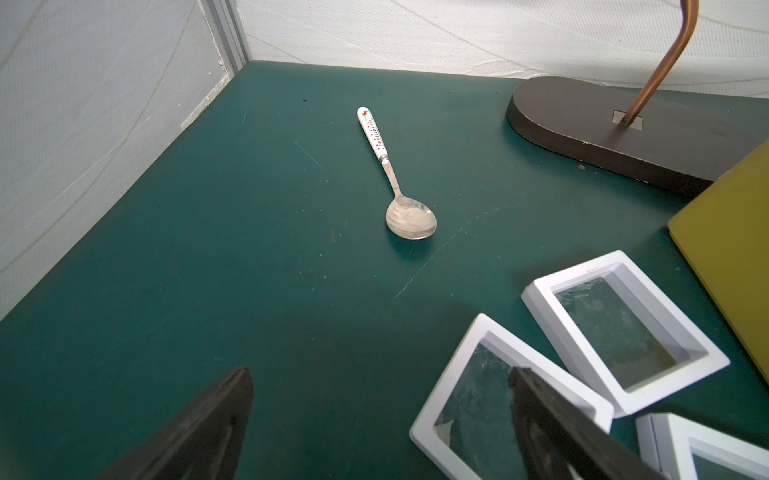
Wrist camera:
Work out how much the end effector should move sideways and vertically to point at the spoon located at <409, 219>.
Answer:
Right 0.021 meters, up 0.009 meters.
So is the white box located at <669, 339> left of the fingers, or right of them?
Answer:
Right.
How far ahead, along the approach direction, is the white box located at <669, 339> from the gripper fingers?
Answer:
Roughly 0.045 meters.
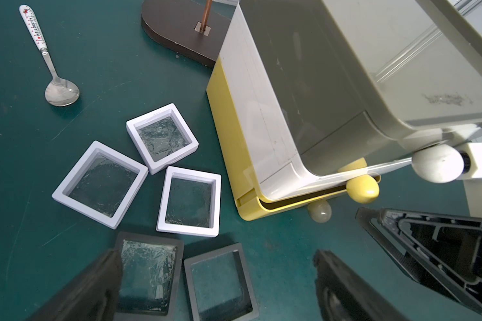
Work out how much the end effector should move sideways and vertically to point at the white knob located at <438, 160>.
Answer:
Right 0.163 meters, up 0.003 meters.
So is the spoon located at <60, 92> left of the fingers, or right of them?
Answer:
Left.
How far ahead, along the approach direction, is the white knob located at <438, 160> from the gripper fingers?
Answer:
Roughly 0.075 meters.
